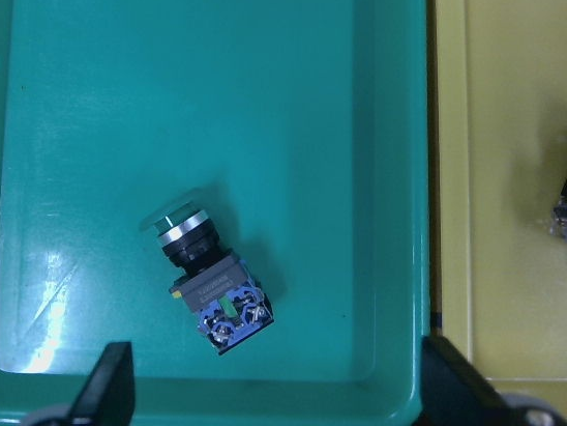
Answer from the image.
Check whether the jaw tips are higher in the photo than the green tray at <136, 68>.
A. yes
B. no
B
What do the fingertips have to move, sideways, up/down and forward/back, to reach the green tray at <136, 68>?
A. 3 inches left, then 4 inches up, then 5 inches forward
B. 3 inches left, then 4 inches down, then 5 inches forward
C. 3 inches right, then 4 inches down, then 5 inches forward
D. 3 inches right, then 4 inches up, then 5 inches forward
A
